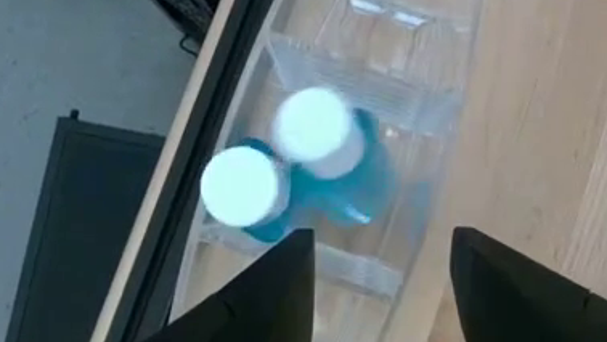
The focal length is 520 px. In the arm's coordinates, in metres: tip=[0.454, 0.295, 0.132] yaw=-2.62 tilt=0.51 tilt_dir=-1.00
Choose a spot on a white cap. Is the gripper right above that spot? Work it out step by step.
White cap: pixel (331, 150)
Going straight down, the gripper lands at: (363, 241)
Offset right in the picture ≈ -0.011 m
Offset up in the picture ≈ 0.026 m
Picture right, in the arm's axes = (cos(yaw), sin(yaw)) = (cos(-2.62), sin(-2.62)) = (-0.867, -0.498)
Picture up, in the arm's axes = (-sin(yaw), cos(yaw)) = (0.498, -0.867)
Move = offset right × picture right + offset up × picture up = -0.011 × (-0.867, -0.498) + 0.026 × (0.498, -0.867) = (0.022, -0.017) m
Goal = tip + move = (0.454, 0.295) + (0.022, -0.017) = (0.476, 0.278) m
Length of the move = √(0.022² + (-0.017)²) = 0.028 m
Lined up (within 0.02 m)? 0.028 ≥ 0.02, so no
